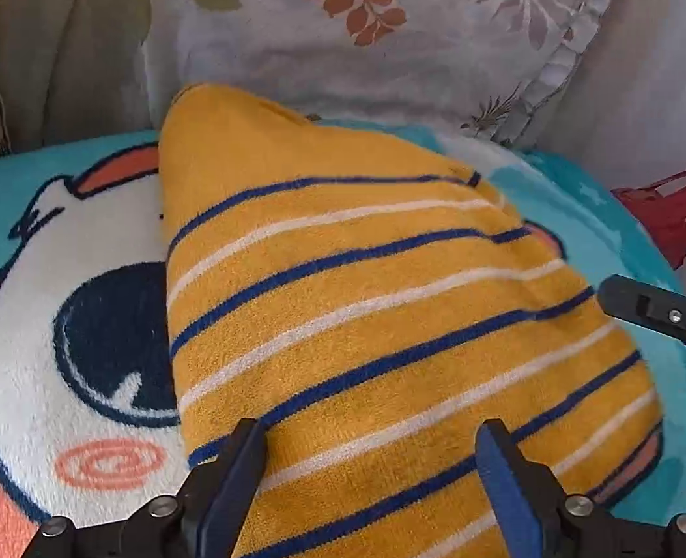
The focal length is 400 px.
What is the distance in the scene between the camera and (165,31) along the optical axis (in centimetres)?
23.4

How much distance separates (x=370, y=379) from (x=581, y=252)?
0.31m

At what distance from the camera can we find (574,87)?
453 mm

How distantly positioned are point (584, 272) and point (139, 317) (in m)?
0.35

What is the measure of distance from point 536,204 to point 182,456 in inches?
14.67

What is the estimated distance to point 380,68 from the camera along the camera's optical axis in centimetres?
31.4

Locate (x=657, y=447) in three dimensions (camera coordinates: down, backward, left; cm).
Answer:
(11.9, -20.8, -23.1)

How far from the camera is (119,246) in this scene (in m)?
0.20

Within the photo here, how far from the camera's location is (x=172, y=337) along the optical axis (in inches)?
5.69

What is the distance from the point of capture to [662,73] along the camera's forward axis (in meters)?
0.44

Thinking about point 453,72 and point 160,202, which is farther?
point 453,72

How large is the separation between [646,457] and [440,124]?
1.210 feet

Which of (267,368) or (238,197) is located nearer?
(267,368)

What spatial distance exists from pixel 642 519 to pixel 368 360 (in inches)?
8.61

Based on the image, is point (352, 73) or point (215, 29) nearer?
point (215, 29)

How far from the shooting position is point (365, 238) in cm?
16.3

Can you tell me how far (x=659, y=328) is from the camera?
13.7 centimetres

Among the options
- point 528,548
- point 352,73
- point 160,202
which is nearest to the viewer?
point 528,548

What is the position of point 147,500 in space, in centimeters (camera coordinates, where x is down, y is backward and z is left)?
(8.2, -12.4, 7.8)

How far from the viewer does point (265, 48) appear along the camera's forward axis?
0.27 m

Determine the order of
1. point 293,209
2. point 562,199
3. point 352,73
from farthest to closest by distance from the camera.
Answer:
1. point 562,199
2. point 352,73
3. point 293,209

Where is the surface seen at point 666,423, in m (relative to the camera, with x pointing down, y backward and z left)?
(0.109, -0.226, -0.257)

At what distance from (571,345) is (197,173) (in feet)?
0.64
